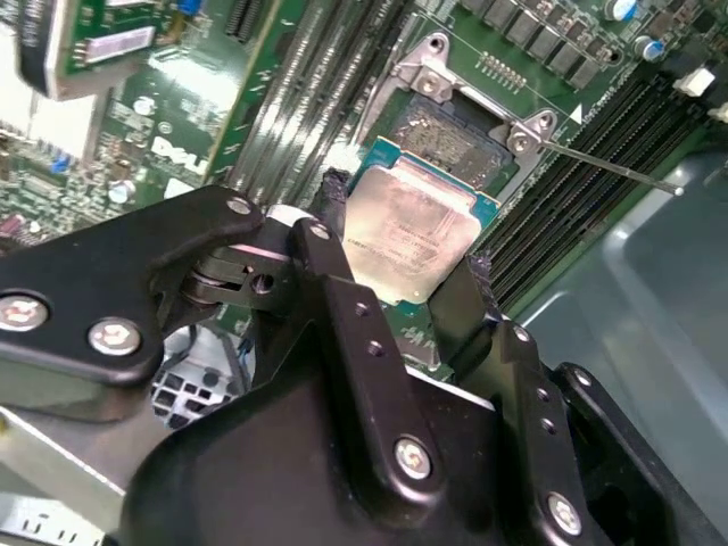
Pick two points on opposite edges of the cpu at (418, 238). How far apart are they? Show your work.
Actual size ≈ 4.2 cm
Edge pixels: (347, 198), (458, 260)
Size in the image = √((458 - 347)² + (260 - 198)²) = 127 px
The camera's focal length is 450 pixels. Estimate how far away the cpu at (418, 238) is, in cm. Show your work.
Distance = focal length · actual size / size in the image = 450 · 4.2 / 127 = 14.9 cm
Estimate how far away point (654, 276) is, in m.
0.187
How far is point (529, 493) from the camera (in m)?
0.068
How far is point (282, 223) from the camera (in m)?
0.117
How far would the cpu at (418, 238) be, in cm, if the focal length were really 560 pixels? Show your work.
Distance = focal length · actual size / size in the image = 560 · 4.2 / 127 = 18.5 cm
